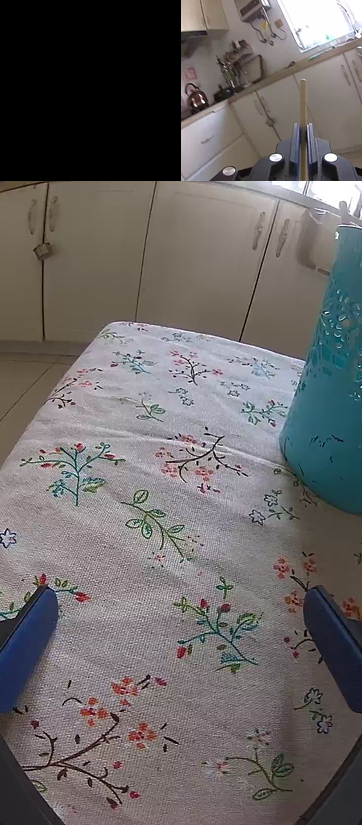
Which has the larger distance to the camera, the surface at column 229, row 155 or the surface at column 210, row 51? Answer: The surface at column 210, row 51.
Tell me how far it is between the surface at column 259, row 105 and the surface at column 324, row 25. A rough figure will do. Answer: 103 centimetres.
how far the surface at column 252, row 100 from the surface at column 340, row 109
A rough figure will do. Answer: 75 centimetres.
